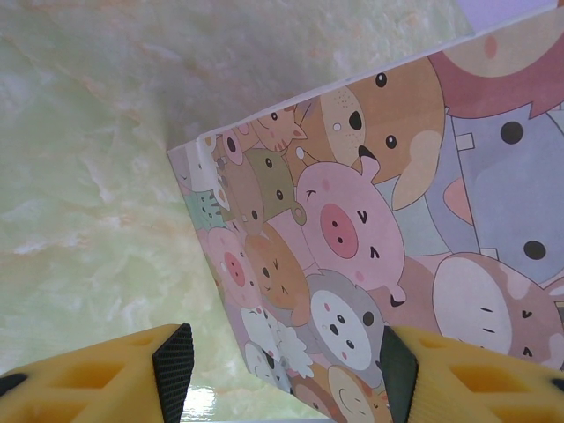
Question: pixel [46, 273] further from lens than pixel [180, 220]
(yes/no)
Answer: No

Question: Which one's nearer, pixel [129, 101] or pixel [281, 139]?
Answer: Pixel [281, 139]

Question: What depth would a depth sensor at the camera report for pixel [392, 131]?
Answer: 118 mm

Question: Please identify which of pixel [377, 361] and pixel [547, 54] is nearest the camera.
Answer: Pixel [547, 54]

